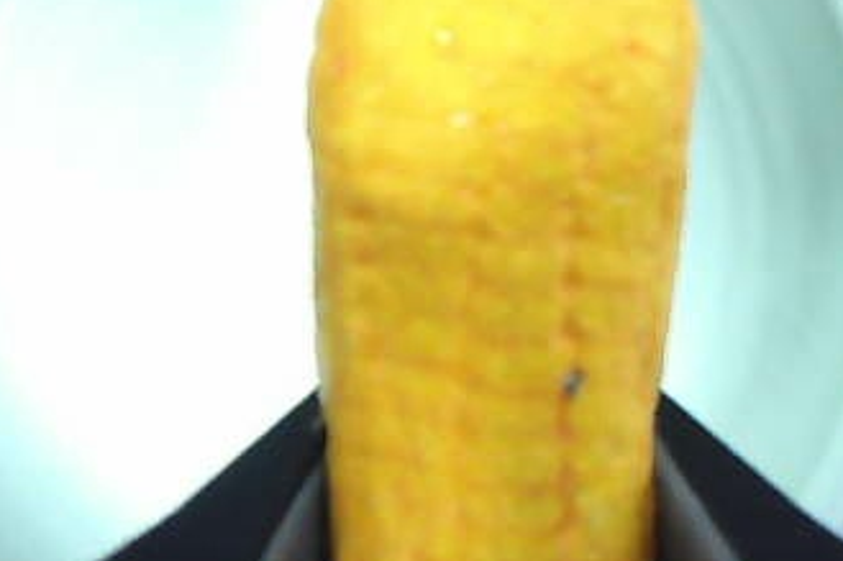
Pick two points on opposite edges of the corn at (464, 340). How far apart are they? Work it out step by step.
Physical span ≈ 3.0 cm
Endpoints: (319, 340), (664, 340)
Span in the image = 664 − 319 = 345 px
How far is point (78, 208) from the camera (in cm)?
22.5
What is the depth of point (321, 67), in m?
0.095
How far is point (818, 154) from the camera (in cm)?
22.1
